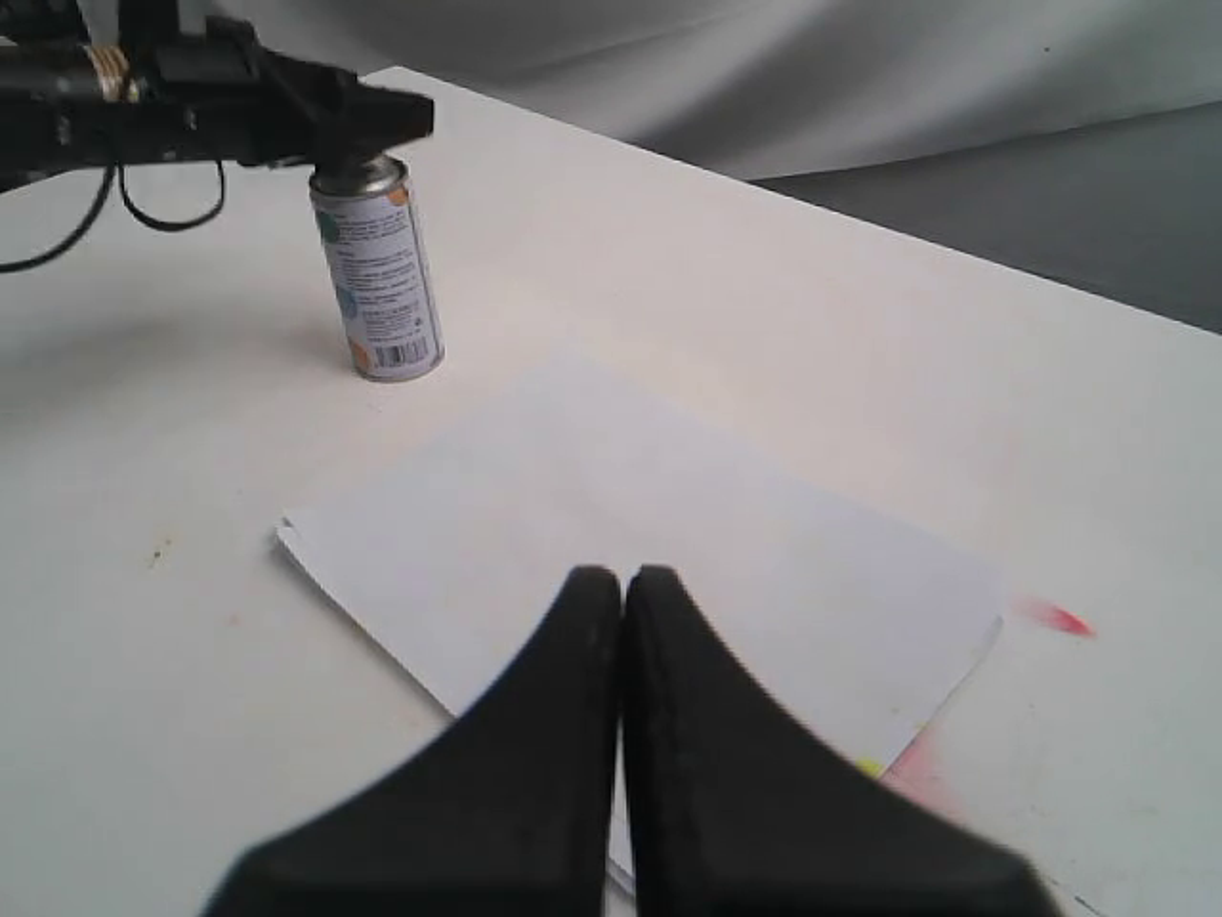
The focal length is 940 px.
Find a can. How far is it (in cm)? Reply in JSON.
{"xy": [363, 201], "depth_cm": 53.2}
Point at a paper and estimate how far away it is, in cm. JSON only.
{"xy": [854, 616], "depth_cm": 44.2}
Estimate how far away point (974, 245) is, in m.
1.01
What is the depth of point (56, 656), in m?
0.45
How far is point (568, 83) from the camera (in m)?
1.28
